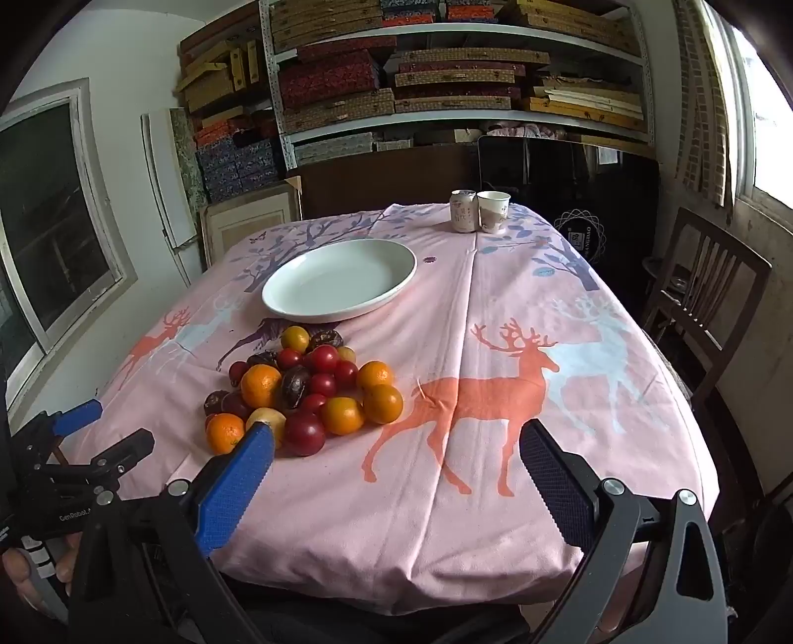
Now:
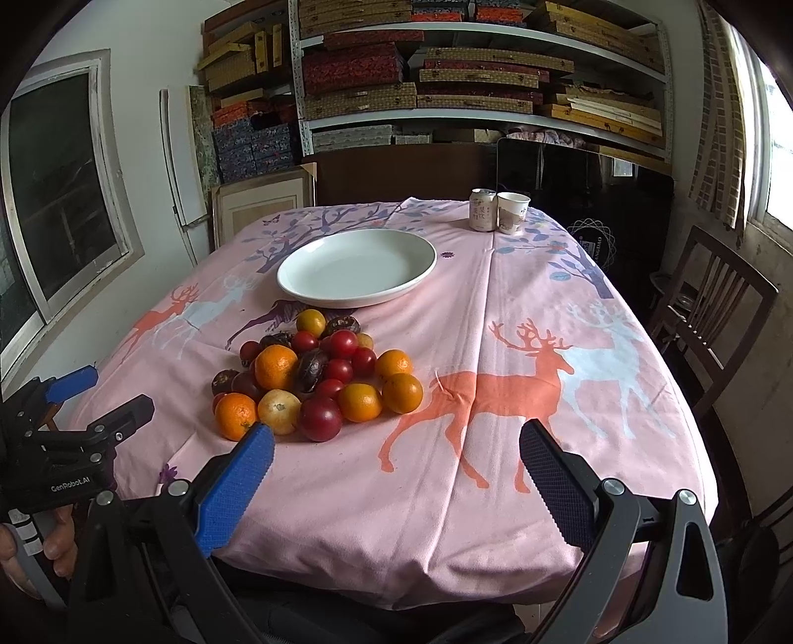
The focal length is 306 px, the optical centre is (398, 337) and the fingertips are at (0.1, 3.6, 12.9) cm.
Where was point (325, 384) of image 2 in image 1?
[309, 399]
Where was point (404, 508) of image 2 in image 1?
[387, 517]
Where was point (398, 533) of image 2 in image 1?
[382, 541]
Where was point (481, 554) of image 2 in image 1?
[464, 560]
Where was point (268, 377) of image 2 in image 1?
[253, 396]
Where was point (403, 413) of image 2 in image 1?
[385, 423]
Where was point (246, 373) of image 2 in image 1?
[234, 393]
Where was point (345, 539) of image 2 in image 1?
[331, 548]
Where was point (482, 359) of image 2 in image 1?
[464, 363]
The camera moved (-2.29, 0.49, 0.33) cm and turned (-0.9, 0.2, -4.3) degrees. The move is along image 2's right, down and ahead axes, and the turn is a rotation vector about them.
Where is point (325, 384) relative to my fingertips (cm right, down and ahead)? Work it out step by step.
Same point in image 1: (309, 399)
Lens distortion: too large to triangulate
Depth by eye ≈ 28.2 cm
Right of the camera ≈ -6.9 cm
Down from the camera ≈ 4.4 cm
Offset = (right, down, depth) - fingertips = (-6.9, 4.4, 28.2) - (0.1, 3.6, 12.9) = (-7.0, 0.8, 15.3) cm
If I closed now, would that point be between the fingertips? no
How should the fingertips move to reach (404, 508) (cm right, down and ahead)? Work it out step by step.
Same point in image 1: (387, 517)
Lens distortion: too large to triangulate
Depth by eye ≈ 19.8 cm
Right of the camera ≈ 0.4 cm
Down from the camera ≈ 12.4 cm
Offset = (right, down, depth) - fingertips = (0.4, 12.4, 19.8) - (0.1, 3.6, 12.9) = (0.3, 8.8, 6.9) cm
If I closed now, would that point be between the fingertips? no
